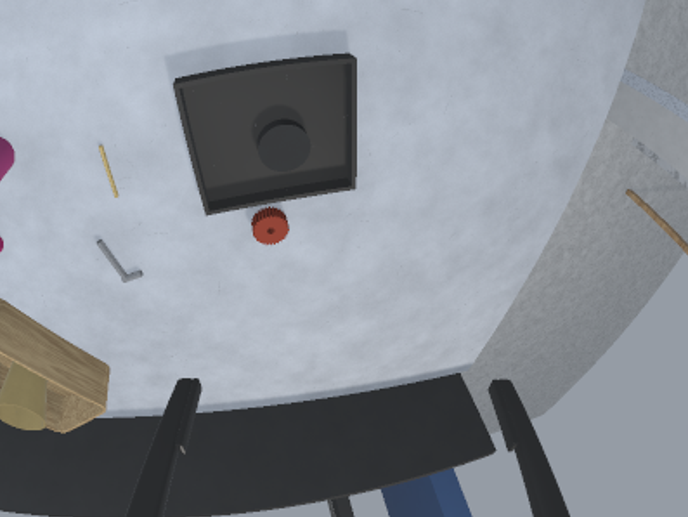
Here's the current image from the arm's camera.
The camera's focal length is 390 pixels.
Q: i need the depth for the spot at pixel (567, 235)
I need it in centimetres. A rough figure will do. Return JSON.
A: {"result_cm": 213}
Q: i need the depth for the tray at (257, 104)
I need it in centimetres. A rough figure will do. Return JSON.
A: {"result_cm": 28}
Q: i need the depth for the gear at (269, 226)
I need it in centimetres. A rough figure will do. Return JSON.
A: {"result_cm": 34}
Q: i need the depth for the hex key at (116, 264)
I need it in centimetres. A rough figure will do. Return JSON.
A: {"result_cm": 33}
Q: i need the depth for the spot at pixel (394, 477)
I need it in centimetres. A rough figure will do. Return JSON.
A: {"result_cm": 57}
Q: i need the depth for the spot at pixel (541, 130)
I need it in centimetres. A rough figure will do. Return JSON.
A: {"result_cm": 37}
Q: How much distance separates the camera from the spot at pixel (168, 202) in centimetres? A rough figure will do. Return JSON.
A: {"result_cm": 31}
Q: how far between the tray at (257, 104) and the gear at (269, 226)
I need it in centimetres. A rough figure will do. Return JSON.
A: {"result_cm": 11}
